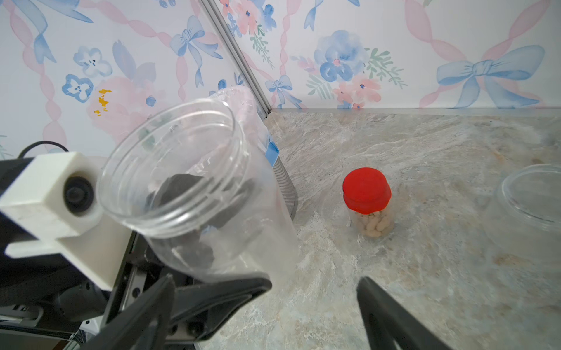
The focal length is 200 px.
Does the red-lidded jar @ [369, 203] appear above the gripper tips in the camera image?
yes

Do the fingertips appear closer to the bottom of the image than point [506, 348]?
no

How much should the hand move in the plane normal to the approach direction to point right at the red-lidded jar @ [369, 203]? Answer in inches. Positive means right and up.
[6.0, -3.3]

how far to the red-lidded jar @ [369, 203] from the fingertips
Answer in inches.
10.2

